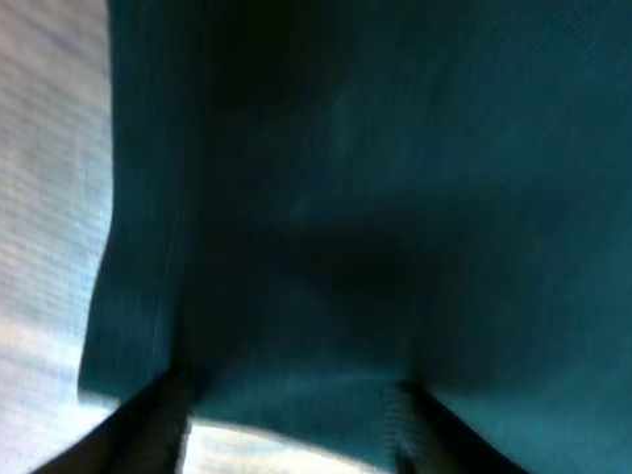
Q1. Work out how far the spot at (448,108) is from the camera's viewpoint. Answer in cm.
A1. Approx. 7.2 centimetres

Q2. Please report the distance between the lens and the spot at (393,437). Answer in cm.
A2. Approx. 9.1 centimetres

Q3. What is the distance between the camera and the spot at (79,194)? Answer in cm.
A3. Approx. 8.2 centimetres

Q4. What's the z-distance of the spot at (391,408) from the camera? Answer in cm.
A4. Approx. 9.3 centimetres

